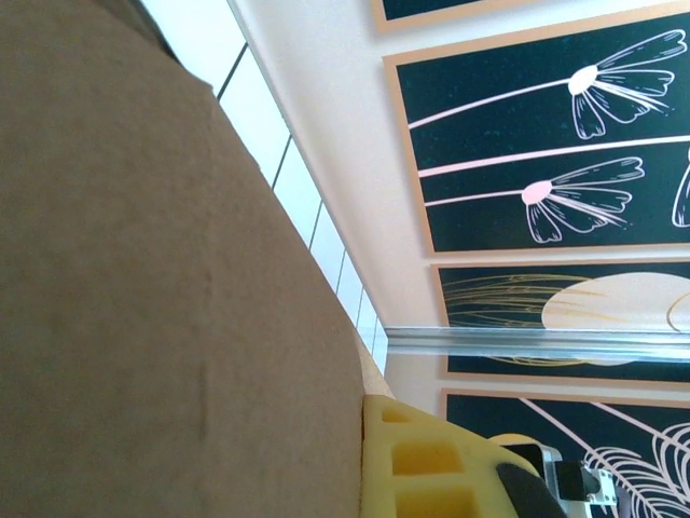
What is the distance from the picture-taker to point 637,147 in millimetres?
435

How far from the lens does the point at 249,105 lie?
0.364m

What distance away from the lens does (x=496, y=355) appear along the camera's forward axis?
0.814 meters

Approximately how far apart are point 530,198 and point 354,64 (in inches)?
10.63

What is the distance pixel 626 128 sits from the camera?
0.420 meters

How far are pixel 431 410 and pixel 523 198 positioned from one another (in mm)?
453

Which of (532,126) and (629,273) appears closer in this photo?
(532,126)

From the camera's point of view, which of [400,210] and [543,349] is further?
[543,349]

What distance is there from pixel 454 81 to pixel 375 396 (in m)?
0.390

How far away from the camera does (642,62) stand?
0.365 m

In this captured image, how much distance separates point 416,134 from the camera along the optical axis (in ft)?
1.527

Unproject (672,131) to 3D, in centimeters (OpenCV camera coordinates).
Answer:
(32.3, -12.8, 41.4)

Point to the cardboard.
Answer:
(162, 302)

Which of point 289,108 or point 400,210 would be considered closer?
point 289,108

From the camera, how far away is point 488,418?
2.500 feet

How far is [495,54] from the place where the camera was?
38.0 cm

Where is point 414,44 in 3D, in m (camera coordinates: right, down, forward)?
(0.065, -0.195, 0.383)

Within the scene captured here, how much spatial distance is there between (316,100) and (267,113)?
7.5 centimetres
